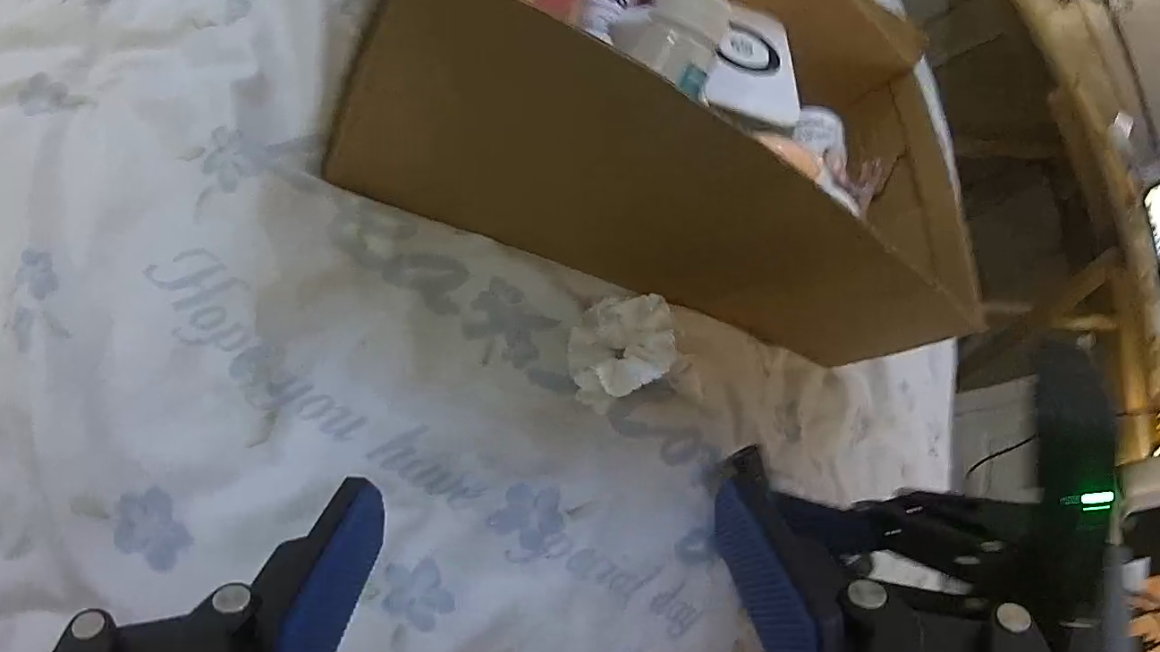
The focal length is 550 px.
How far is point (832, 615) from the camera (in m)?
0.065
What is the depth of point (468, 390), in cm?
18.5
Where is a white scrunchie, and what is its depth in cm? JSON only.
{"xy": [622, 356], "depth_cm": 19.8}
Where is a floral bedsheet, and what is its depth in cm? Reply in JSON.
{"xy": [99, 155], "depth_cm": 13.5}
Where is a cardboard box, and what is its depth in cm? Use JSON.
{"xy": [591, 190], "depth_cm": 16.4}
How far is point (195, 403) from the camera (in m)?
0.142
